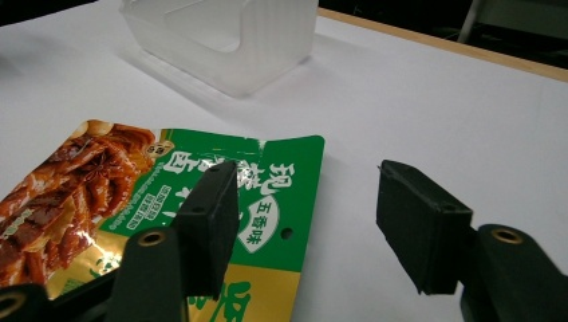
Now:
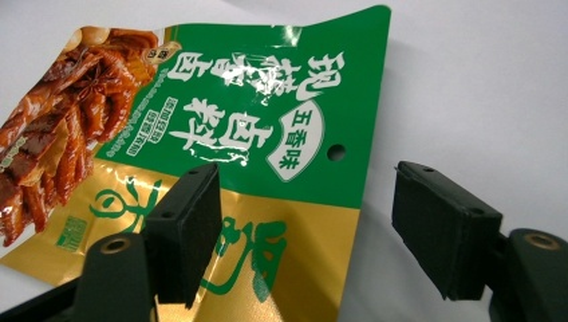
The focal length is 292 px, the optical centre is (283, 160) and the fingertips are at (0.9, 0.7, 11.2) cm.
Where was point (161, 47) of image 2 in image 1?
[157, 144]
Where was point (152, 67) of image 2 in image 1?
[150, 160]
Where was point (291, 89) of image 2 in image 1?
[257, 185]
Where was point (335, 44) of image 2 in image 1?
[288, 157]
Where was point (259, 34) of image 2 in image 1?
[234, 142]
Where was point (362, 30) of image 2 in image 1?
[306, 150]
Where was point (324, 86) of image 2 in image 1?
[280, 186]
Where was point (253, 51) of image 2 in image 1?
[230, 155]
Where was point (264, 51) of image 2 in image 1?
[238, 156]
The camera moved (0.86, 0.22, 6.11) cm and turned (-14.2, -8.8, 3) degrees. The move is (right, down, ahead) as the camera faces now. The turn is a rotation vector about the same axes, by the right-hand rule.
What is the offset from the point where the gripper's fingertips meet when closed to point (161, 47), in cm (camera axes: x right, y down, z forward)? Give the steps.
Match in image 1: (157, 144)
Lens distortion: small
Without the rotation = (157, 144) rotated by (14.2, 8.8, -3) degrees = (201, 77)
Shift in x = 201 - 161 = 40 px
Pixels from centre = 201 - 283 = -82 px
Depth = (focal length * move right - pixels from centre * move ahead) / shift = (292 * 0.86 - (-82) * 6.11) / 40 = (251.12 - (-501.02)) / 40 = 752.14 / 40 = 18.8 cm
Right of the camera = (x - centre x) * depth / focal length = (161 - 283) * 18.8 / 292 = -7.9 cm
Down from the camera = (y - centre y) * depth / focal length = (47 - 160) * 18.8 / 292 = -7.3 cm
From the fingertips = (right, down, depth) - fingertips = (-7.9, -7.3, 18.8) - (0.9, 0.7, 11.2) = (-8.8, -8.0, 7.6) cm
Between the fingers? no
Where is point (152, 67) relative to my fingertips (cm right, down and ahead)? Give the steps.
Match in image 1: (150, 160)
Lens distortion: small
Without the rotation = (150, 160) rotated by (14.2, 8.8, -3) degrees = (197, 94)
Shift in x = 197 - 152 = 45 px
Pixels from centre = 197 - 283 = -86 px
Depth = (focal length * move right - pixels from centre * move ahead) / shift = (292 * 0.86 - (-86) * 6.11) / 45 = (251.12 - (-525.46)) / 45 = 776.58 / 45 = 17.3 cm
Right of the camera = (x - centre x) * depth / focal length = (152 - 283) * 17.3 / 292 = -7.8 cm
Down from the camera = (y - centre y) * depth / focal length = (67 - 160) * 17.3 / 292 = -5.5 cm
From the fingertips = (right, down, depth) - fingertips = (-7.8, -5.5, 17.3) - (0.9, 0.7, 11.2) = (-8.7, -6.2, 6.1) cm
Between the fingers? no
